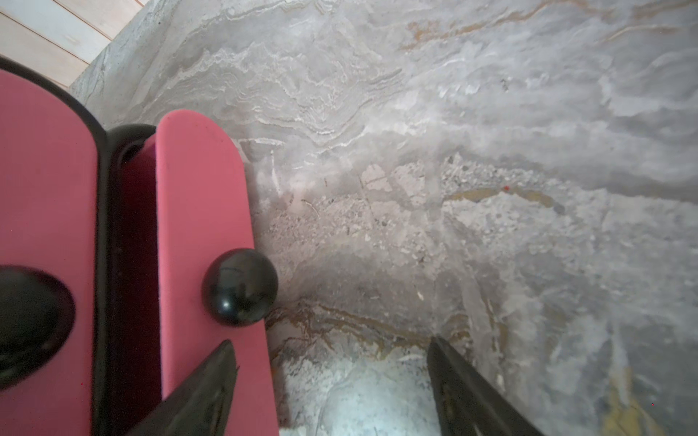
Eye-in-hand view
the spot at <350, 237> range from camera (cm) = 12.4
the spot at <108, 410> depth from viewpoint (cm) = 9.4
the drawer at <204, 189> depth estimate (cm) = 11.8
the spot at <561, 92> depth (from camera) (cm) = 9.3
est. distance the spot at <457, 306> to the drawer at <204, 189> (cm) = 12.3
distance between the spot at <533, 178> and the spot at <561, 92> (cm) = 3.3
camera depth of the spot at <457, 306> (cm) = 9.9
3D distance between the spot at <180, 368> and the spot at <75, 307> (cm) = 4.6
